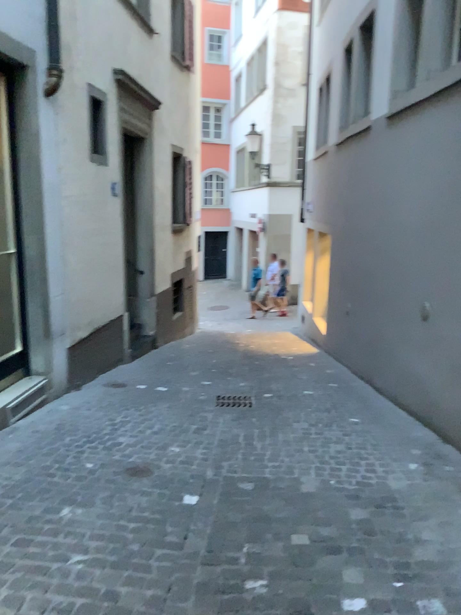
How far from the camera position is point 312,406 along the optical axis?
4.93 metres

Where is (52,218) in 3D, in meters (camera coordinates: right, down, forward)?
(-1.59, -0.74, 4.57)

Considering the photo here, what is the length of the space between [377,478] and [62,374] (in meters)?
3.02

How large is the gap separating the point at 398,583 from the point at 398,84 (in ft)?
13.8

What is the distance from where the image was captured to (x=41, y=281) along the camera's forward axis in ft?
14.9

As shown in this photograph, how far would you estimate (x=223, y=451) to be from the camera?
3697 mm

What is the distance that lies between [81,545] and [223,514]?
2.49 feet

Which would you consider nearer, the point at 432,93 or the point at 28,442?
the point at 28,442

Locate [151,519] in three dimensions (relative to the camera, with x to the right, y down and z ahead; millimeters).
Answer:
(-410, 1144, 2664)

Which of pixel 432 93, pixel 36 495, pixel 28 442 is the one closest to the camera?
pixel 36 495

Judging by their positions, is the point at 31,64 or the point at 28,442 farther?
the point at 31,64

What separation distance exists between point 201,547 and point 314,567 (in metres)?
0.53

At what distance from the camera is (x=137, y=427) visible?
4.11 m

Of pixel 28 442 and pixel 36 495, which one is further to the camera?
pixel 28 442

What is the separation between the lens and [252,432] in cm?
414

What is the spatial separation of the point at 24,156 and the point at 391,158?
11.1 feet

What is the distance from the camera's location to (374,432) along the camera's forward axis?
4156 millimetres

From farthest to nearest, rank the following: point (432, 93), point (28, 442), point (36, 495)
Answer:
point (432, 93) > point (28, 442) > point (36, 495)

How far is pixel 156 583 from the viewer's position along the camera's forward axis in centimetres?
213

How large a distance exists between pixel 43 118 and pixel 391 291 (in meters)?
3.58

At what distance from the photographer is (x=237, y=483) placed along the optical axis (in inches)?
124

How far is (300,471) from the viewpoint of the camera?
3365 millimetres

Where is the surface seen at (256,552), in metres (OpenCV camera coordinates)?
(0.13, 1.18, 2.38)
